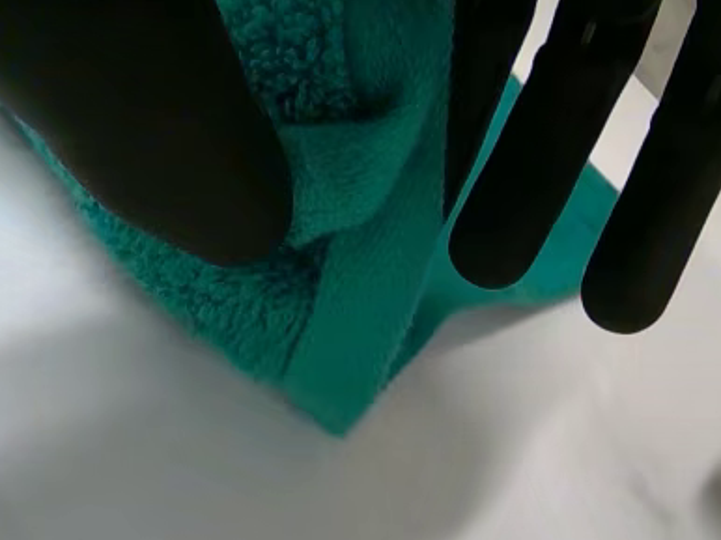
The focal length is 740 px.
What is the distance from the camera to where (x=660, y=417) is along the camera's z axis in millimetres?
249

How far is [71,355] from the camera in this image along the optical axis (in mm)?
143

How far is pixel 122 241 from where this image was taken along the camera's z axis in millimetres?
160

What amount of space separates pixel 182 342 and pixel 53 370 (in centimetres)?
2.7

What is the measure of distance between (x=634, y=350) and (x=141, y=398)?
192 millimetres

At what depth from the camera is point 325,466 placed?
158 mm

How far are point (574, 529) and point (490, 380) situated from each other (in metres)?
0.047

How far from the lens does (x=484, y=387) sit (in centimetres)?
20.8

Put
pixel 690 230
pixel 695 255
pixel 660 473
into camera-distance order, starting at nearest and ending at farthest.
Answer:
pixel 690 230, pixel 660 473, pixel 695 255

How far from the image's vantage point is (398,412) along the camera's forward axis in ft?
0.594

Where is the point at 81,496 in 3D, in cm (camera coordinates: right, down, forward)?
(-4.8, 3.9, 12.7)

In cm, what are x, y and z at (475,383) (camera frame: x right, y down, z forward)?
(3.3, 3.2, 20.6)

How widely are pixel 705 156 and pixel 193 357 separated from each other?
10.6 centimetres

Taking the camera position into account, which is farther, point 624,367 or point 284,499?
point 624,367

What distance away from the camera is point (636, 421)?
0.781 ft

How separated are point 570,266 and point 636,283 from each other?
16.5 cm

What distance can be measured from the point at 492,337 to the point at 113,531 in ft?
0.436

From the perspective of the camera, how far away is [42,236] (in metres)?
0.158

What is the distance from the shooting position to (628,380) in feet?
0.833

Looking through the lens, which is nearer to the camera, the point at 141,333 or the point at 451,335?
the point at 141,333

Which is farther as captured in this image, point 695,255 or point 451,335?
point 695,255

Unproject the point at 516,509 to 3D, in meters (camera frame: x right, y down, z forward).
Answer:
(0.039, 0.060, 0.181)

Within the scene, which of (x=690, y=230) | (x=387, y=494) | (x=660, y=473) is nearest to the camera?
(x=690, y=230)
